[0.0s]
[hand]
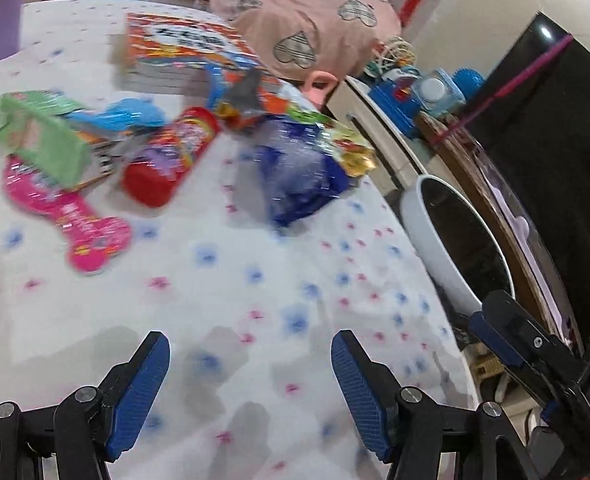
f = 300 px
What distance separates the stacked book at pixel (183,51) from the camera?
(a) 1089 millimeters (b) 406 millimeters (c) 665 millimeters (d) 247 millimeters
(d) 247 millimeters
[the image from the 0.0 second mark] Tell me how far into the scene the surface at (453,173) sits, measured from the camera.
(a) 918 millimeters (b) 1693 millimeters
(a) 918 millimeters
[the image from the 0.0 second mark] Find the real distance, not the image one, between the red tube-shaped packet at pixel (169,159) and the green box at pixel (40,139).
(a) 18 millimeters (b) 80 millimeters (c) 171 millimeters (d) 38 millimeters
(b) 80 millimeters
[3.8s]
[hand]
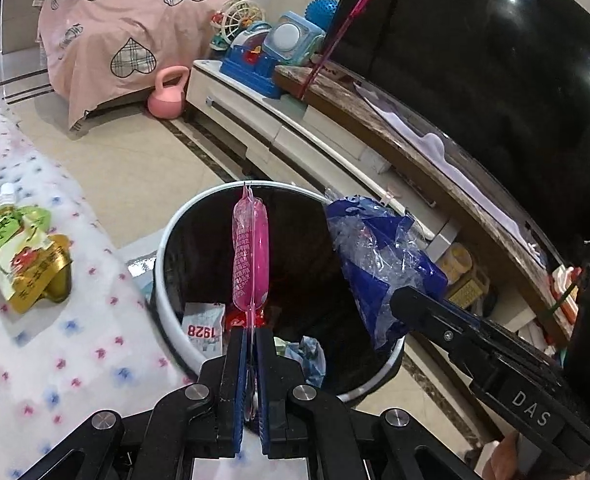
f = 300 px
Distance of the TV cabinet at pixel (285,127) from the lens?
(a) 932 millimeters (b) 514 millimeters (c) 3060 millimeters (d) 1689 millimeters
(a) 932 millimeters
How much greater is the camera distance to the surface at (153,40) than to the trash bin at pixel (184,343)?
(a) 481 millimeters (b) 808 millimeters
(b) 808 millimeters
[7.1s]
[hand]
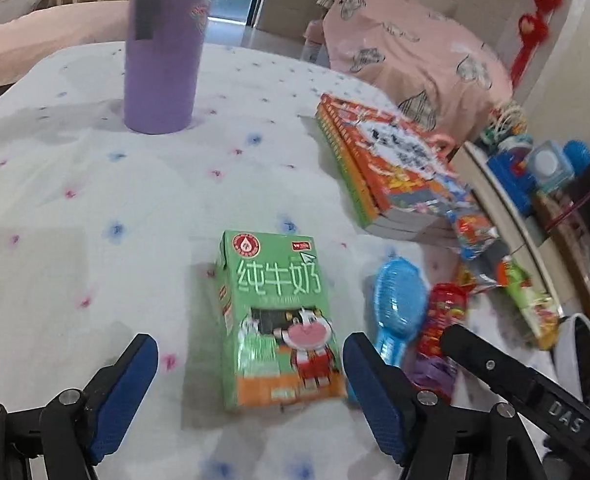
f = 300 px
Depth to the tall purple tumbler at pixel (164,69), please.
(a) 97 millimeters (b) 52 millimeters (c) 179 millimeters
(c) 179 millimeters
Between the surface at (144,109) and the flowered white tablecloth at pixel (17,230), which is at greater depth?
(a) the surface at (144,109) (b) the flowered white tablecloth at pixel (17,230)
(a) the surface at (144,109)
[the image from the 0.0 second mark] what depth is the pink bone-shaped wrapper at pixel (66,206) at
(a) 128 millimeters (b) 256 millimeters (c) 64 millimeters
(a) 128 millimeters
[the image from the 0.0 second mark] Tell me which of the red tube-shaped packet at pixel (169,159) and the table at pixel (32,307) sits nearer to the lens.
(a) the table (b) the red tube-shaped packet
(a) the table
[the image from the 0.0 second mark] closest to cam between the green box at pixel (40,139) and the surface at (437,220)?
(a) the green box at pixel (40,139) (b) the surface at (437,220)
(a) the green box at pixel (40,139)
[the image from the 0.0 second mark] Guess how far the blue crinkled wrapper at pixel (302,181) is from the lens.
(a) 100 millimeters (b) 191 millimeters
(b) 191 millimeters
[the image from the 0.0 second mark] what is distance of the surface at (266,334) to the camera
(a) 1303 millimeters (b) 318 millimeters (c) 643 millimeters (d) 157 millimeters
(d) 157 millimeters
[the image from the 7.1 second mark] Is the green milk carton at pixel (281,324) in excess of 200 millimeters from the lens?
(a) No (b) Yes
(a) No
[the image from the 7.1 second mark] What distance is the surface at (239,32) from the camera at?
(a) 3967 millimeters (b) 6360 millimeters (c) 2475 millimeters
(c) 2475 millimeters
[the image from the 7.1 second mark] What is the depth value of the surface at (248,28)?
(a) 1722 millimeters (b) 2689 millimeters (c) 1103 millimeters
(b) 2689 millimeters
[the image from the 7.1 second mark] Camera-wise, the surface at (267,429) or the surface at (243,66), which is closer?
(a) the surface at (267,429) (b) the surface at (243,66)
(a) the surface at (267,429)
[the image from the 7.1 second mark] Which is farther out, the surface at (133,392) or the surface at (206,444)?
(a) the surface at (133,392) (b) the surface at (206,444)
(b) the surface at (206,444)
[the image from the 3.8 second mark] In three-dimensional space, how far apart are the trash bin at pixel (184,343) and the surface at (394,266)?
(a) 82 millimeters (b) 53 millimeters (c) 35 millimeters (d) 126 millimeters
(d) 126 millimeters
